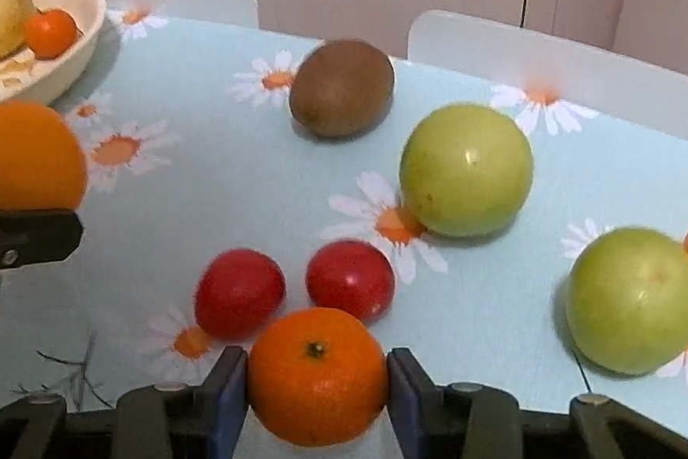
Input: From this photo, how wide is the green apple at (467, 166)?
Output: Roughly 2.1 inches
Input: What width must the gripper clear to close on the kiwi?
Output: Roughly 2.0 inches
Input: Distance of the large orange at (315, 368) from the lens?
Output: Roughly 4.9 inches
